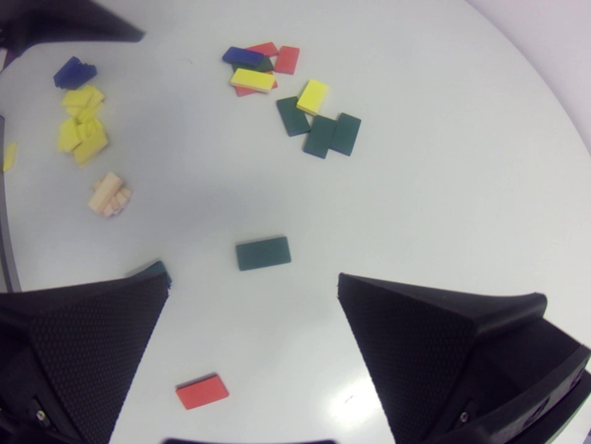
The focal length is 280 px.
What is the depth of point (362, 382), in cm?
19.0
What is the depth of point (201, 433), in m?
0.187
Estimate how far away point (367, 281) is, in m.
0.089
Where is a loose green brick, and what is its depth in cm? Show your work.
Position in the image: (263, 253)
Endpoints: (236, 257), (289, 248)
Apparent size = sqrt((289 - 236)^2 + (257 - 248)^2) = 54 px
Actual size ≈ 4.3 cm
Distance from the camera = focal length * actual size / apparent size = 280 * 4.3 / 54 = 22.3 cm
